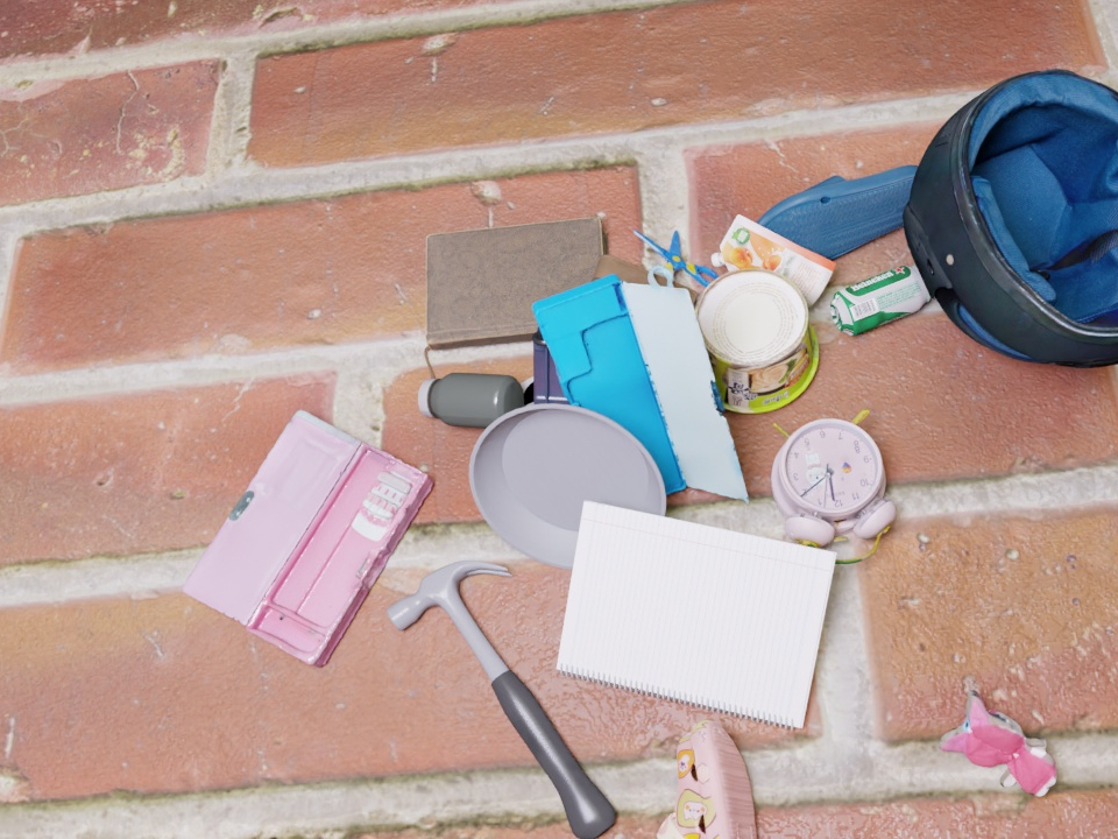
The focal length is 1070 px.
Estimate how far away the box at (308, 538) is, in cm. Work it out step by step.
Opposite edges: (368, 444), (252, 633)
Physical size ≈ 23.7 cm
Size in pixels = √((368 − 252)² + (633 − 444)²) = 222 px
Depth = focal length × physical size ÷ size in pixels = 1070 × 23.7 ÷ 222 = 114.2 cm
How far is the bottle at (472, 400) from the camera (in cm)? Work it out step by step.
Opposite edges: (418, 401), (525, 401)
Physical size ≈ 11.8 cm
Size in pixels = 525 − 418 = 107 px
Depth = focal length × physical size ÷ size in pixels = 1070 × 11.8 ÷ 107 = 118.0 cm
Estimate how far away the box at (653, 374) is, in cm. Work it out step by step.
Opposite edges: (606, 275), (673, 493)
Physical size ≈ 22.6 cm
Size in pixels = √((673 − 606)² + (493 − 275)²) = 228 px
Depth = focal length × physical size ÷ size in pixels = 1070 × 22.6 ÷ 228 = 106.1 cm
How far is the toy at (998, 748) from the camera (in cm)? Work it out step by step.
Opposite edges: (958, 727), (1056, 783)
Physical size ≈ 10.4 cm
Size in pixels = √((1056 − 958)² + (783 − 727)²) = 113 px
Depth = focal length × physical size ÷ size in pixels = 1070 × 10.4 ÷ 113 = 98.5 cm
